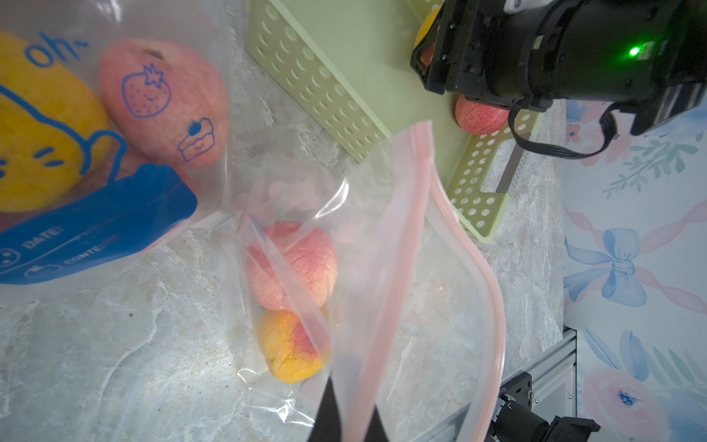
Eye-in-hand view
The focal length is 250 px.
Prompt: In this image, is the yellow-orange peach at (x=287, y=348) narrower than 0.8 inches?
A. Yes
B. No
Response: B.

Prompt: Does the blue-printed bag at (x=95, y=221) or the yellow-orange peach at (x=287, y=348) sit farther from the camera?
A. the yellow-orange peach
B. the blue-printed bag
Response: A.

